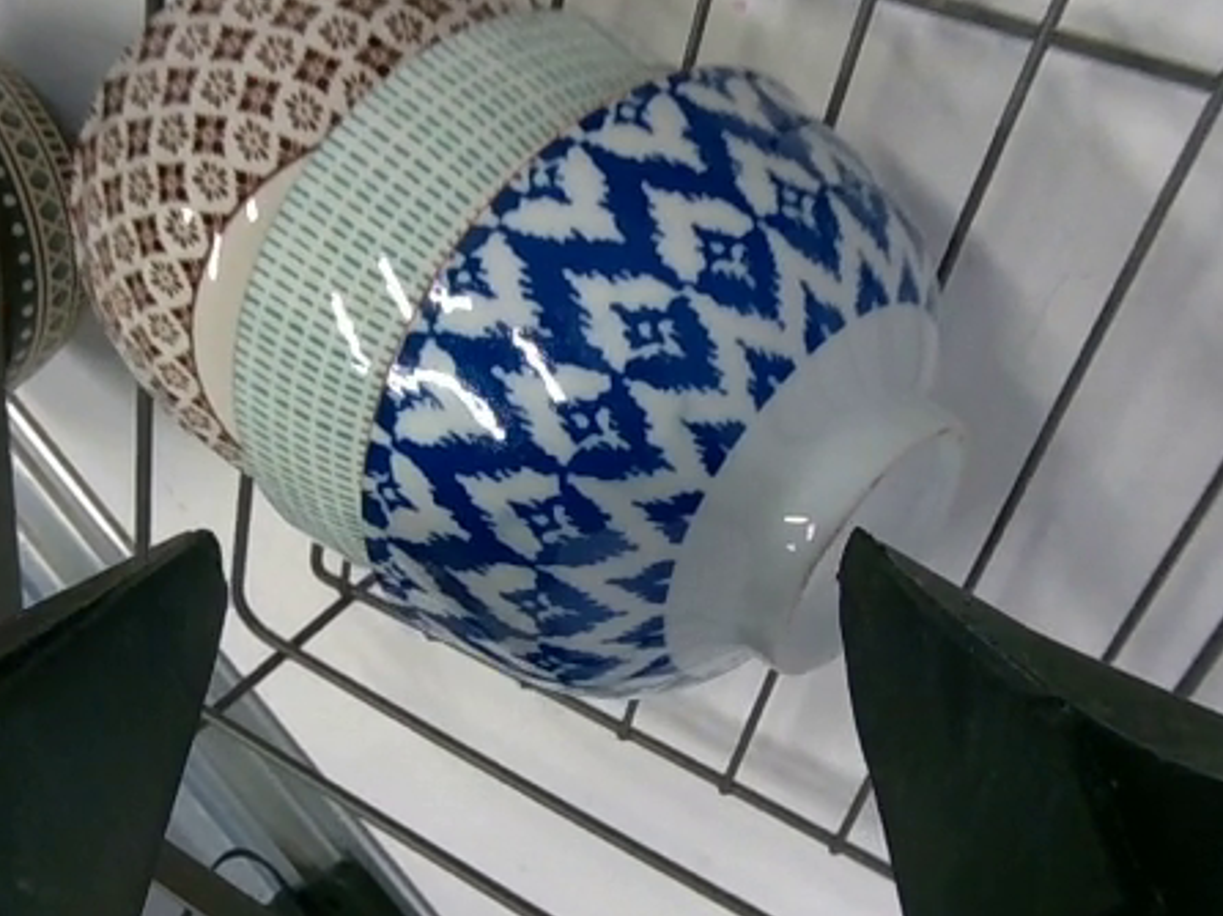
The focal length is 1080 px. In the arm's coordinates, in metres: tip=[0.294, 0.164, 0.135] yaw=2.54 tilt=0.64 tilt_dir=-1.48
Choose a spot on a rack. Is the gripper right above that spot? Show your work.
Rack: at (1221, 89)
Where the gripper would land: (532, 555)
Gap right in the picture: about 0.079 m
Gap up in the picture: about 0.057 m
Picture right, in the arm's axes = (cos(yaw), sin(yaw)) = (cos(2.54), sin(2.54)) = (-0.824, 0.566)
Picture up, in the arm's axes = (-sin(yaw), cos(yaw)) = (-0.566, -0.824)
Move = gap right * picture right + gap up * picture up = 0.079 * (-0.824, 0.566) + 0.057 * (-0.566, -0.824) = (-0.097, -0.002) m
Target = tip + move = (0.294, 0.164) + (-0.097, -0.002) = (0.197, 0.162) m
Distance to move = sqrt((-0.097)^2 + (-0.002)^2) = 0.097 m
Lined up (within 0.02 m)? 0.097 >= 0.02, so no
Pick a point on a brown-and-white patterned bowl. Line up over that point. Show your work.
Brown-and-white patterned bowl: at (242, 75)
Where the gripper would land: (532, 555)
Gap right in the picture: about -0.066 m
Gap up in the picture: about 0.060 m
Picture right, in the arm's axes = (cos(yaw), sin(yaw)) = (cos(2.54), sin(2.54)) = (-0.824, 0.566)
Picture up, in the arm's axes = (-sin(yaw), cos(yaw)) = (-0.566, -0.824)
Move = gap right * picture right + gap up * picture up = -0.066 * (-0.824, 0.566) + 0.060 * (-0.566, -0.824) = (0.020, -0.087) m
Target = tip + move = (0.294, 0.164) + (0.020, -0.087) = (0.314, 0.077) m
Distance to move = sqrt(0.020^2 + (-0.087)^2) = 0.089 m
Lined up before moving (within 0.02 m)? 0.089 >= 0.02, so no
